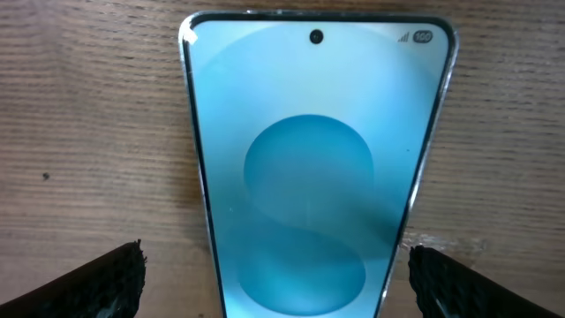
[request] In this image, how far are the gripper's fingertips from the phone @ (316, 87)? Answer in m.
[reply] 0.057 metres.
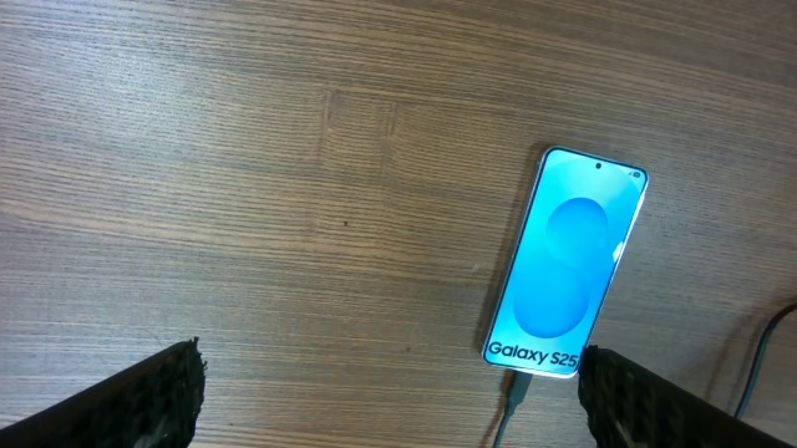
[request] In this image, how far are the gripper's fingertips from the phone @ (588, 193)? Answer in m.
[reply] 0.195 metres.
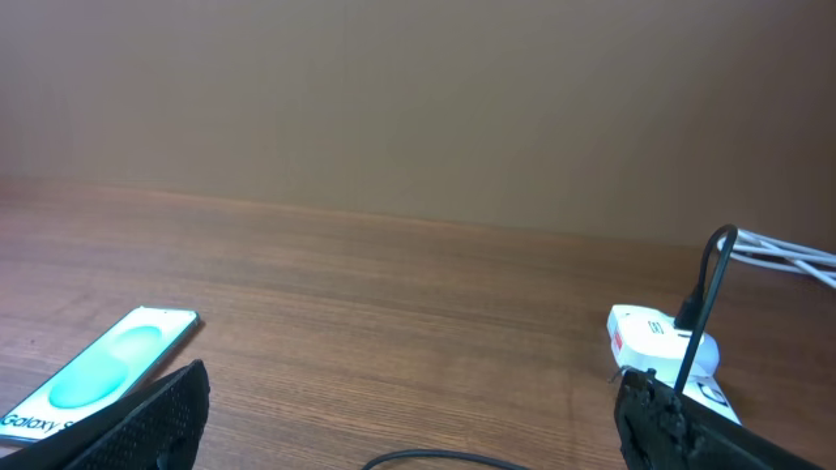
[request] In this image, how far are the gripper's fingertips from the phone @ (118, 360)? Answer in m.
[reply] 0.352 metres.
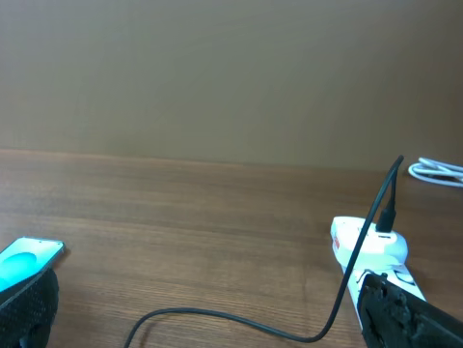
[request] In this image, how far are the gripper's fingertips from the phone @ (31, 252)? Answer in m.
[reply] 0.353 metres.
